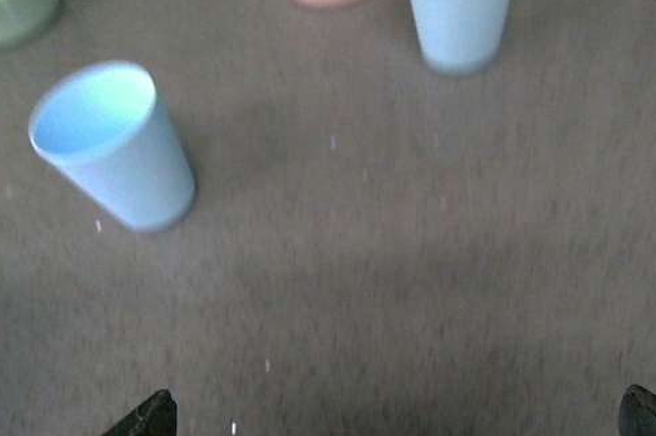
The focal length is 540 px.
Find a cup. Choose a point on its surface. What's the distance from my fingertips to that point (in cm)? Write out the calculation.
Where the fingertips would meet: pixel (394, 402), depth ≈ 10.0 cm
Cup: pixel (101, 127), depth ≈ 35.0 cm
Ahead = object depth - fingertip depth = 35.0 - 10.0 = 25.0 cm
Right of the fingertips ≈ -17.2 cm
Down from the fingertips ≈ -12.4 cm
Straight-line distance = sqrt(ahead^2 + right^2 + down^2) = sqrt(25.0^2 + (-17.2)^2 + (-12.4)^2) = 32.8 cm
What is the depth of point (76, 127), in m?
0.34
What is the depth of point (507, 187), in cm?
31.7
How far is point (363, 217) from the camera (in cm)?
32.4
